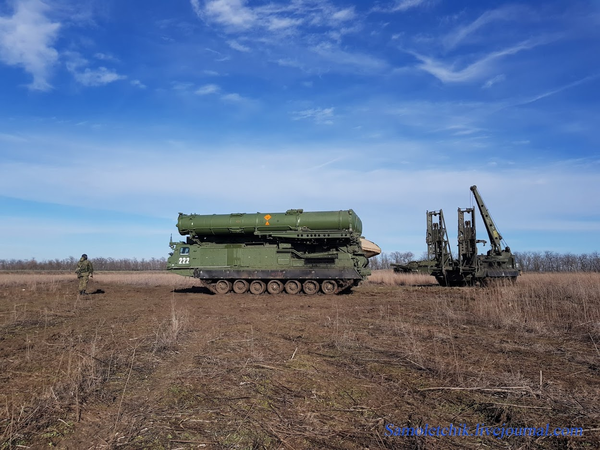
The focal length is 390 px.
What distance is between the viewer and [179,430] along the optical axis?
3.27m

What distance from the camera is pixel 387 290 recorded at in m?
18.6

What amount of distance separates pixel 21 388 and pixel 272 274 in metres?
13.6

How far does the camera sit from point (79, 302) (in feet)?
45.5

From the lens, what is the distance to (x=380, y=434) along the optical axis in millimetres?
3164

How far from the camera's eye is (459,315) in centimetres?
945

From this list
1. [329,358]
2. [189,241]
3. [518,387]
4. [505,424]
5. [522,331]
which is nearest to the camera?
[505,424]

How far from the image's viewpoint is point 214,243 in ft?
61.9

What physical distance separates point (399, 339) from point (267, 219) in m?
11.9

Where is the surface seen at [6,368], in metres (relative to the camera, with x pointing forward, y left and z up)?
(5.22, 3.97, -1.94)

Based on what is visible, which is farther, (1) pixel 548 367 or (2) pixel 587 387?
(1) pixel 548 367

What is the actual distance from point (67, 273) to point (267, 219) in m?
40.0

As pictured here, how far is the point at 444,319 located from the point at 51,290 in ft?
61.7

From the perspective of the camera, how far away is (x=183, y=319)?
945cm

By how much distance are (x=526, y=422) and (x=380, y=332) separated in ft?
14.4

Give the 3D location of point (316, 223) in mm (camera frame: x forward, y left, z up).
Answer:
(17766, -775, 89)

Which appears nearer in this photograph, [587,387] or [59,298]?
[587,387]

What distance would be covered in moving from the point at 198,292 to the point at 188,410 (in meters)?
16.8

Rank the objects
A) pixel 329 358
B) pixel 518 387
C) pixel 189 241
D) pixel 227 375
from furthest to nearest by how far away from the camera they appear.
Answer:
pixel 189 241 → pixel 329 358 → pixel 227 375 → pixel 518 387

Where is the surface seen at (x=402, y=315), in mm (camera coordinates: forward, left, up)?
(10133, -2703, -2374)

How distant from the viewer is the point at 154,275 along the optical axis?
4006 cm

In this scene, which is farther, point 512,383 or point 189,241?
point 189,241

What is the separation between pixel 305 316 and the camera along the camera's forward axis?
10.5 meters
